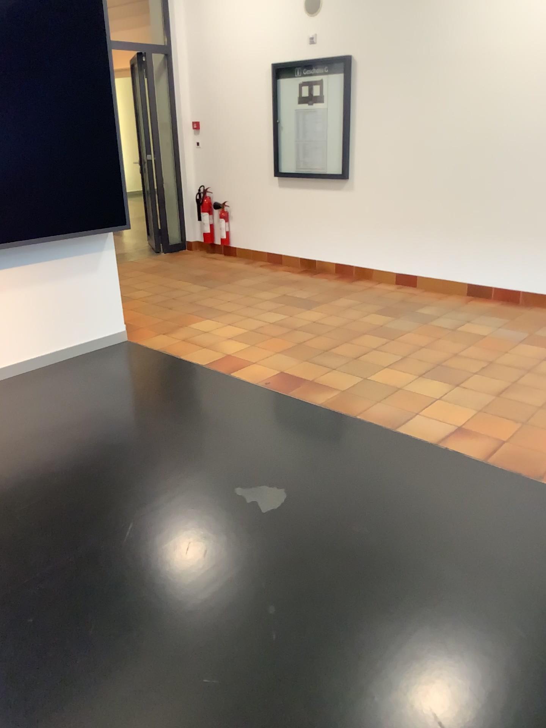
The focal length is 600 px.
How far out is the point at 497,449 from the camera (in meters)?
2.97

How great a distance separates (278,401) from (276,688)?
6.41 ft

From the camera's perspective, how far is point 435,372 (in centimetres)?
389

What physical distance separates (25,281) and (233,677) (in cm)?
295

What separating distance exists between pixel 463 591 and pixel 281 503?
819 mm

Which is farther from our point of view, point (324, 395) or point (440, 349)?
point (440, 349)

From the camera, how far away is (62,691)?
1.73m

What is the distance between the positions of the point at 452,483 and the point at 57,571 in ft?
5.52

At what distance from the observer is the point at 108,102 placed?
150 inches

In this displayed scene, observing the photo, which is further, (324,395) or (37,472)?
(324,395)

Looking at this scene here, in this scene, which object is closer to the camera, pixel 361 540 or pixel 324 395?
pixel 361 540

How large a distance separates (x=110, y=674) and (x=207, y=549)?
0.61m

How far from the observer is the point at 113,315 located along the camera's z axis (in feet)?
14.9

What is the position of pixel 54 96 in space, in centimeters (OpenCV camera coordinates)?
(-129, -153, 356)

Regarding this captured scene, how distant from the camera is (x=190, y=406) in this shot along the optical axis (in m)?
3.49

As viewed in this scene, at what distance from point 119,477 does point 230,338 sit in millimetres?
1948

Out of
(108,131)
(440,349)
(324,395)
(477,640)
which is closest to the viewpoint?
(477,640)

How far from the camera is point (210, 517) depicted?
8.17 feet

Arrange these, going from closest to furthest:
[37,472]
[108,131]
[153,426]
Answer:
[37,472], [153,426], [108,131]

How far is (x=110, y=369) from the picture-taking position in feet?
13.2

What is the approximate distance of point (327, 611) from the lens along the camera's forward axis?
6.56 ft

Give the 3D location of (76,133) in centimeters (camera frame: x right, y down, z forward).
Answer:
(-121, -138, 373)

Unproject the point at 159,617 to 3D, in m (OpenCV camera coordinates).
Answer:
(-0.37, 0.86, 1.99)
